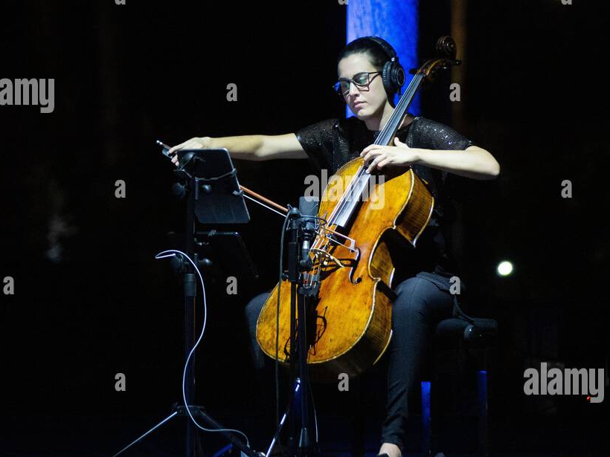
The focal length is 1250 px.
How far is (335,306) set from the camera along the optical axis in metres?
3.61

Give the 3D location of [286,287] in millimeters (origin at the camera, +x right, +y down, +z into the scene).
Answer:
(-57, 179, 3782)

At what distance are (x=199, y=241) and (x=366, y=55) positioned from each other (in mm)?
888

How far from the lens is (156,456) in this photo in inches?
176

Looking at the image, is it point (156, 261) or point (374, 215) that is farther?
point (156, 261)

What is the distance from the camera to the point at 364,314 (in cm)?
355

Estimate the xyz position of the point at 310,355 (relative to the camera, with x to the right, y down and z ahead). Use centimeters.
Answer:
(2, 37, 362)

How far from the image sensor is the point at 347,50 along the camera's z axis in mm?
4117

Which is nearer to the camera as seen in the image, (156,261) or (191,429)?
(191,429)

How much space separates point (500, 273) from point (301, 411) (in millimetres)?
14067

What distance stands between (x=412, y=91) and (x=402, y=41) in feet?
4.03

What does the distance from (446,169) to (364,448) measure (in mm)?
972

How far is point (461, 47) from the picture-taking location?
13712mm

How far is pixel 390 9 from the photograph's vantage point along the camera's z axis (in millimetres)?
5059

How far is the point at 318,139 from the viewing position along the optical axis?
4.28 m

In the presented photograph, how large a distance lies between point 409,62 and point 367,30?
0.71 feet

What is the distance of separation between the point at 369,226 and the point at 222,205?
1.42ft

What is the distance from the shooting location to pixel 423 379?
3824 millimetres

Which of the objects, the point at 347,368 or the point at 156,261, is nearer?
the point at 347,368

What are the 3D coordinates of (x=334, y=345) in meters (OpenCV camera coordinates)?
(0.08, 0.33, 3.55)

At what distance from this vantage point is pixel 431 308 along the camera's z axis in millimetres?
3747
